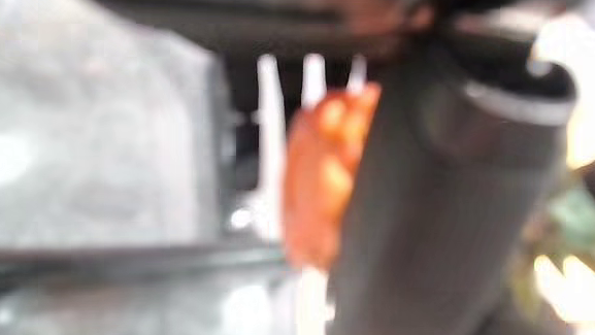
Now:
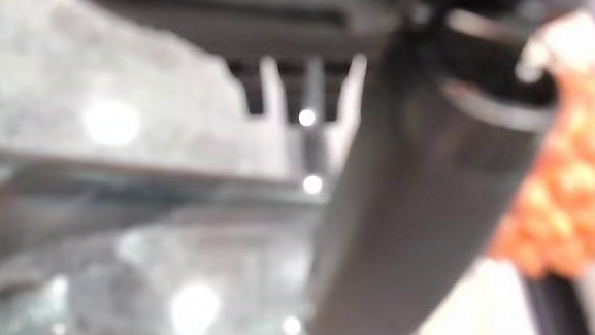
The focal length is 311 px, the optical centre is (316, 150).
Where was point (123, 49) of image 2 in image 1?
[7, 77]
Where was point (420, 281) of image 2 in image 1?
on the gripper
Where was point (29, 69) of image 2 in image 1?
out of view
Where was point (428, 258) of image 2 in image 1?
on the gripper
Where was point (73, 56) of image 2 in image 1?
out of view
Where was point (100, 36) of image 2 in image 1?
out of view
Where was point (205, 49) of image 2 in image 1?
on the gripper
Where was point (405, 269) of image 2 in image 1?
on the gripper
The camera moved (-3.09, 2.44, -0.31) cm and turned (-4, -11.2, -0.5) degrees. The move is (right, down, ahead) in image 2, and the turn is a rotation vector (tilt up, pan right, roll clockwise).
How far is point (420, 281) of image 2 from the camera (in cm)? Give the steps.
Match in image 1: it moves with the camera, so can't triangulate
Depth ≈ 6.6 cm
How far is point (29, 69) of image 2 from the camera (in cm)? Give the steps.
Match in image 1: out of view, so can't triangulate
Depth ≈ 43.4 cm
